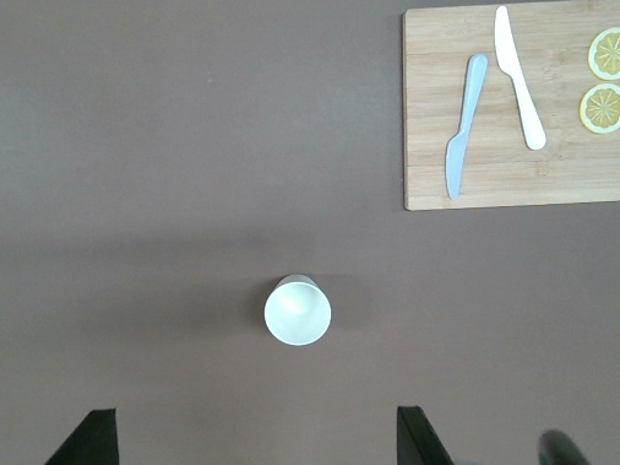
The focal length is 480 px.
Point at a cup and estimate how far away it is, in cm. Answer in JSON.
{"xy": [298, 311], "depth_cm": 56.6}
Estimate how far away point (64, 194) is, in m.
0.611
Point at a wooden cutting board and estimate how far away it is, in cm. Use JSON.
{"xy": [583, 166], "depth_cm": 59.4}
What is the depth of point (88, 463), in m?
0.127
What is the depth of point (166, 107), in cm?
59.3
